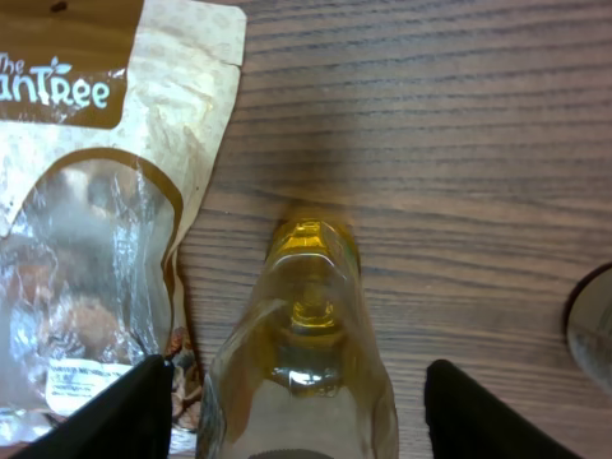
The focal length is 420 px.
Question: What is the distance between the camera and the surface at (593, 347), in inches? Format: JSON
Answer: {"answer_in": 7.2}

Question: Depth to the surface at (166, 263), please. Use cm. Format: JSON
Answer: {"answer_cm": 19.1}

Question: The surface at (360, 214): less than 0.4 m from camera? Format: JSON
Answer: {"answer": true}

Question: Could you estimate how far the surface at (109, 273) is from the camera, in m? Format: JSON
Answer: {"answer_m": 0.181}

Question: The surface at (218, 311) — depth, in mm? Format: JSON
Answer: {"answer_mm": 216}

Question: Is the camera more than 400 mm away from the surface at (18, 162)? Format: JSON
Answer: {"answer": false}

